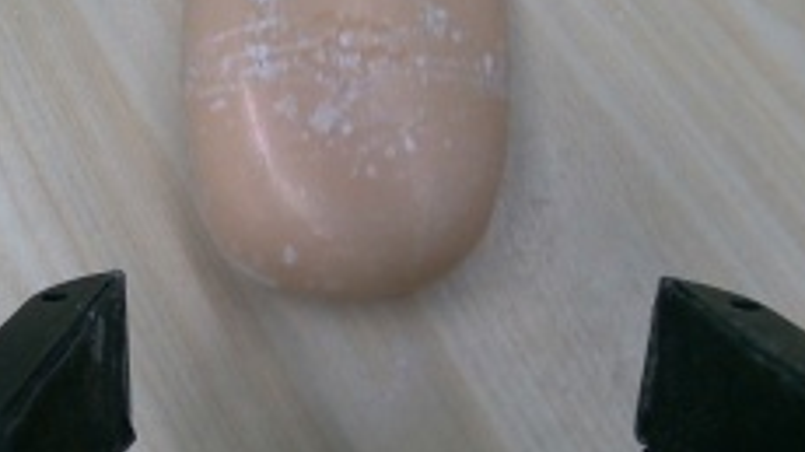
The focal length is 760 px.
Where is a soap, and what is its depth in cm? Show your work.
Position in the image: (344, 61)
Endpoints: (183, 70), (505, 70)
Size in the image = 505 - 183 = 322 px
Physical size ≈ 5.6 cm
Distance = focal length * physical size / size in the image = 760 * 5.6 / 322 = 13.2 cm
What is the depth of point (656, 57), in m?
0.156
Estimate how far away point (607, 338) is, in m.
0.146
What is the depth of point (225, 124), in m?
0.127
